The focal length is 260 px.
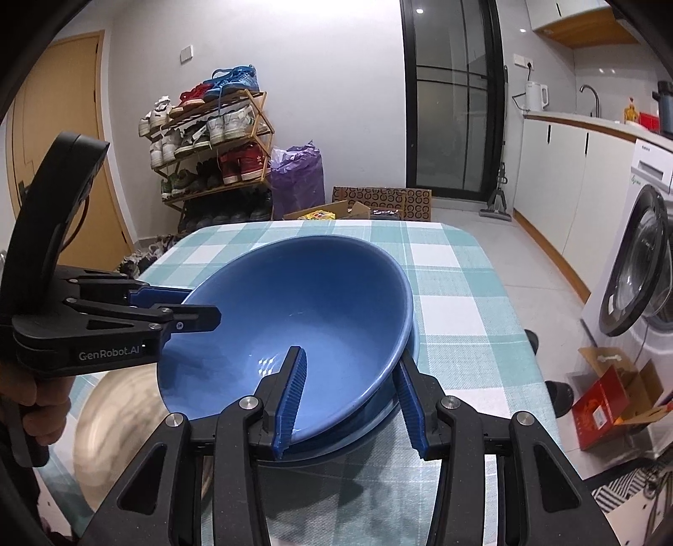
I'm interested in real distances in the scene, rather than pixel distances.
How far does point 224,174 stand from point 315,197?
0.454 m

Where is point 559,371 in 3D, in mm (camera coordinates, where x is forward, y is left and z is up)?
(657, -746, -286)

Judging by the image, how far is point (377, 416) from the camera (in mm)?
108

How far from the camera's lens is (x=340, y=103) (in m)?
0.978

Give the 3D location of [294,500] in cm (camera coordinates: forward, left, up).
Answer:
(14.6, 4.1, -16.0)

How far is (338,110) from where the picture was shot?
3.282 ft

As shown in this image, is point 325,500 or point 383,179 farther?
point 383,179

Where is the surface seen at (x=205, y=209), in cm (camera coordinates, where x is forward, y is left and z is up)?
(122.8, 79.6, 45.4)

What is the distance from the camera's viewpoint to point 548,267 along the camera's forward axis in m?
1.169

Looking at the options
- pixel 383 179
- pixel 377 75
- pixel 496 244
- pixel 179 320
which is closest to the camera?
pixel 179 320

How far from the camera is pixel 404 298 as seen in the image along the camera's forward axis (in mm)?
137

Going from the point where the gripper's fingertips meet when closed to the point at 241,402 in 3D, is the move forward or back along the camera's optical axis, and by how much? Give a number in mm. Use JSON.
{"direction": "back", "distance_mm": 56}

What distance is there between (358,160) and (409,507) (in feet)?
4.238

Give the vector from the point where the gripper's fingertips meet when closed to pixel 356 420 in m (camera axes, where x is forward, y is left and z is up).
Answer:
(-0.023, -0.002, -0.021)

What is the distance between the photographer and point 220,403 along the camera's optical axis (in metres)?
0.146

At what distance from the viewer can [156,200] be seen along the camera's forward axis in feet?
4.704

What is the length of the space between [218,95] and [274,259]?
1073 mm

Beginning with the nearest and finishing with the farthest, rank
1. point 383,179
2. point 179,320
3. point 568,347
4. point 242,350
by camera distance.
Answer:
point 179,320, point 242,350, point 568,347, point 383,179

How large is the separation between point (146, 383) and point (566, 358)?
116.3 centimetres

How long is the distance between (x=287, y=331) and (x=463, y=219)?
178.7 cm

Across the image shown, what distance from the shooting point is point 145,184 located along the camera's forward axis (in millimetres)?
1353

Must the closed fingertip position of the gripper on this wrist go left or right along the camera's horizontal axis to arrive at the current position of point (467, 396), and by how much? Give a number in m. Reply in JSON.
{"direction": "right", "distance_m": 0.111}

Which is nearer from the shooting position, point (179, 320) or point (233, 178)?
point (179, 320)

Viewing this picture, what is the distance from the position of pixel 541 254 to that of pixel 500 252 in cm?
33.1

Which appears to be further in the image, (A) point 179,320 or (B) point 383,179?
(B) point 383,179

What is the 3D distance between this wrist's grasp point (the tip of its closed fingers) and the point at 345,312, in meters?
0.079

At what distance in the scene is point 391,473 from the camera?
16.3 centimetres
